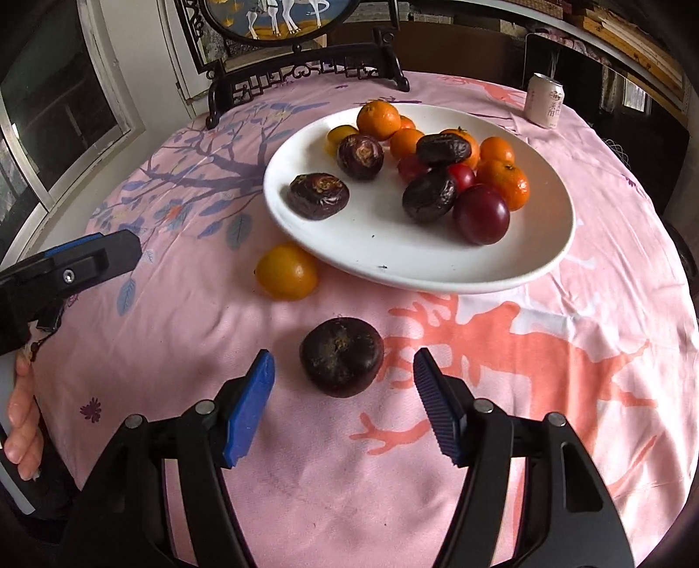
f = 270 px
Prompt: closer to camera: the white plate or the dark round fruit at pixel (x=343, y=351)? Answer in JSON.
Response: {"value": "dark round fruit"}

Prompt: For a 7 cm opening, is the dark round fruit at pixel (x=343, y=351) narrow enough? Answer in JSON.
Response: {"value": true}

